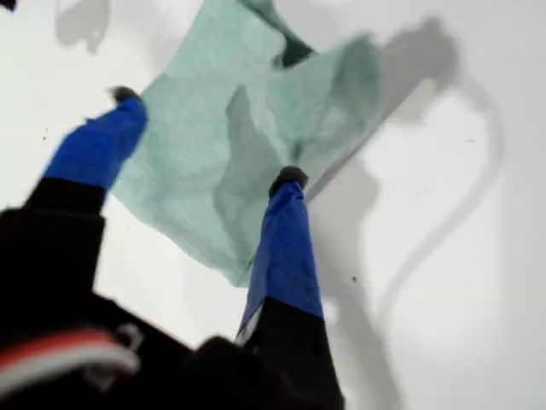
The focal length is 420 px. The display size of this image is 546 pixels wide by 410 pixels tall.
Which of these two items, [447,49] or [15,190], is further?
[15,190]

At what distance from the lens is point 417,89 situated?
238 mm

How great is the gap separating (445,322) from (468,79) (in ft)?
0.458

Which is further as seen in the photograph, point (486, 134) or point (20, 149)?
point (20, 149)

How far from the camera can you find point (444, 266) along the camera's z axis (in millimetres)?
247

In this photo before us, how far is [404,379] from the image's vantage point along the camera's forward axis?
264 mm

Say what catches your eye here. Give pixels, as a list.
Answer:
- wrinkled tshirt (341, 95)

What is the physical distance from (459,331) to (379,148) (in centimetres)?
11.8

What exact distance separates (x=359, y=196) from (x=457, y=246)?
0.204ft

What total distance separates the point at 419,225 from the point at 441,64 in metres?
0.091

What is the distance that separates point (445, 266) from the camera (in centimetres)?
24.6

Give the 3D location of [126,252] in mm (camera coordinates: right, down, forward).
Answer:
(-120, 39, 350)

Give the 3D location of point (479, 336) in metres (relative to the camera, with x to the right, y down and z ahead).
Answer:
(0.122, 0.077, 0.245)

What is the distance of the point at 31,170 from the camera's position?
0.386m

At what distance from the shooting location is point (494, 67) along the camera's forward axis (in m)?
0.223

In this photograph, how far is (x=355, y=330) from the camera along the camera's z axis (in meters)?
0.274

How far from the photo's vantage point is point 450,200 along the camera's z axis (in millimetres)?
241
